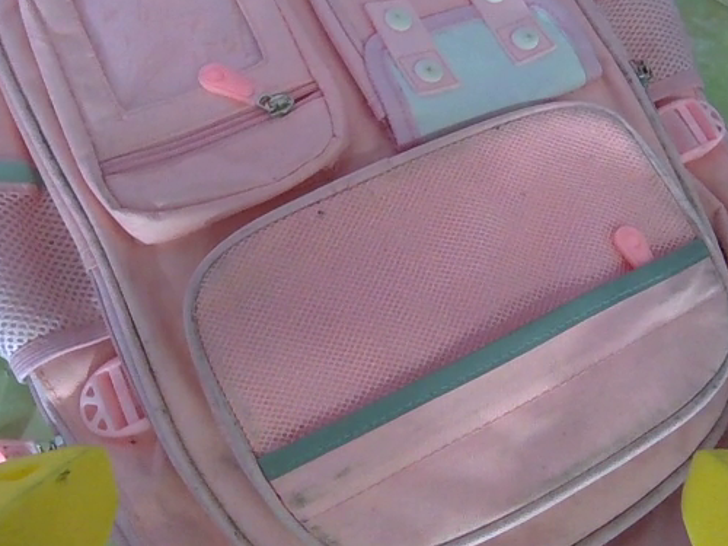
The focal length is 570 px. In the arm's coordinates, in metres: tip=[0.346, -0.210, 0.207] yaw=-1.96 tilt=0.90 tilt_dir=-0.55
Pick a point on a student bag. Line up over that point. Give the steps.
Student bag: pixel (465, 293)
Where the gripper would land: (332, 464)
Error right in the image ≈ 0.050 m
Error up in the image ≈ 0.068 m
Image right, in the arm's axes = (cos(yaw), sin(yaw)) = (cos(-1.96), sin(-1.96)) = (-0.379, -0.925)
Image up, in the arm's axes = (-sin(yaw), cos(yaw)) = (0.925, -0.379)
Move = error right × image right + error up × image up = 0.050 × (-0.379, -0.925) + 0.068 × (0.925, -0.379) = (0.044, -0.072) m
Goal = tip + move = (0.346, -0.210) + (0.044, -0.072) = (0.390, -0.282) m
Distance to move = √(0.044² + (-0.072)²) = 0.084 m
Lined up before moving (within 0.02 m)? 0.084 ≥ 0.02, so no
